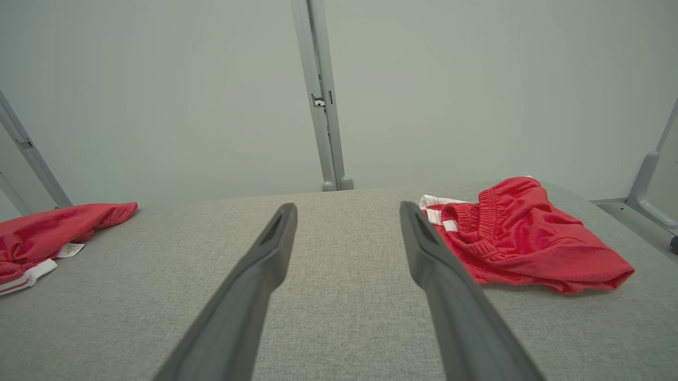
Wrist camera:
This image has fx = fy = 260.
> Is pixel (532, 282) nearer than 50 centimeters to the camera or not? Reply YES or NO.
YES
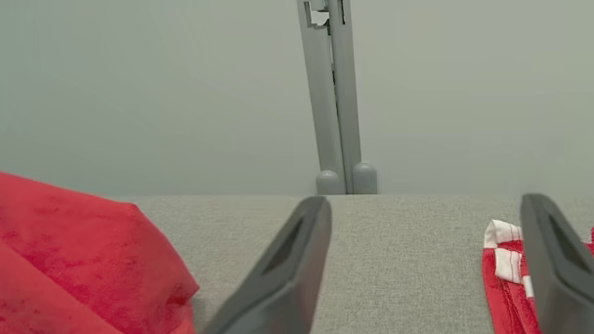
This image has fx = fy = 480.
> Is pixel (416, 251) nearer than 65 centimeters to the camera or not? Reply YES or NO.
YES
